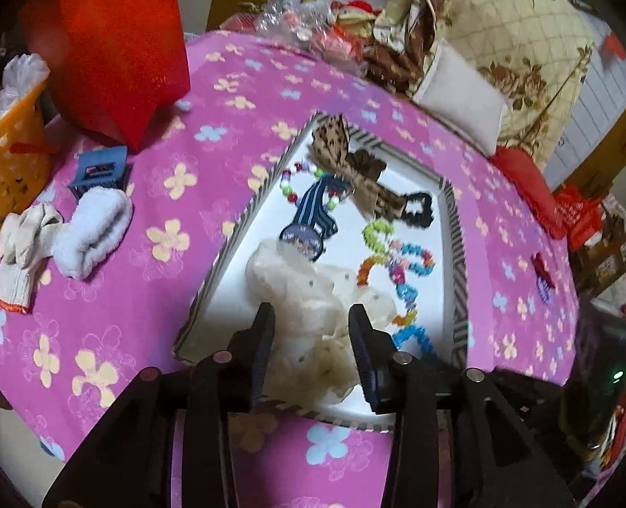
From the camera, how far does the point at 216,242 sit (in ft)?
0.667

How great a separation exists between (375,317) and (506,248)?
39.0 cm

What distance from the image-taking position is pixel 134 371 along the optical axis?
5.15 inches

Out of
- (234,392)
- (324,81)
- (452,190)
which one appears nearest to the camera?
(234,392)

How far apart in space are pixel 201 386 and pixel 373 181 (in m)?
0.261

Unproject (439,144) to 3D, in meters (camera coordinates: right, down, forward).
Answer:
(0.301, -0.258, 0.496)

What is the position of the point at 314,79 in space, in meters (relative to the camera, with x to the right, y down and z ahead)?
(0.004, -0.384, 0.453)

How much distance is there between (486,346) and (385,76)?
0.829 m

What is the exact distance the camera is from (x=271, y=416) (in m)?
0.151

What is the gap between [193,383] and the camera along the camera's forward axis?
6.3 cm

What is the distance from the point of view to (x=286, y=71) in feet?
1.445

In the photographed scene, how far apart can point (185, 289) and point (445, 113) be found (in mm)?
953

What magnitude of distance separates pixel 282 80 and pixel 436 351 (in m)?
0.511

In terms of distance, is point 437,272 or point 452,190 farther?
point 452,190

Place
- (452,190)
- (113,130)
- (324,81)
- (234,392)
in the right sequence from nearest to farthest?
(234,392) → (113,130) → (452,190) → (324,81)

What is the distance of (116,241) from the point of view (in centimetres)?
16.3

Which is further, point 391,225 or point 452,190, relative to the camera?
point 452,190

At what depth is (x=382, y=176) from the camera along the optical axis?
326 millimetres

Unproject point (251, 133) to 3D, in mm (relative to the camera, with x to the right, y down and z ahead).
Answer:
(-78, -155, 289)

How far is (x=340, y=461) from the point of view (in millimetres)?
145

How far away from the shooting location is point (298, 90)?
1.311 ft

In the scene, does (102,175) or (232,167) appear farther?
(232,167)

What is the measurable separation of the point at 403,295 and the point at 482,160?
25.54 inches
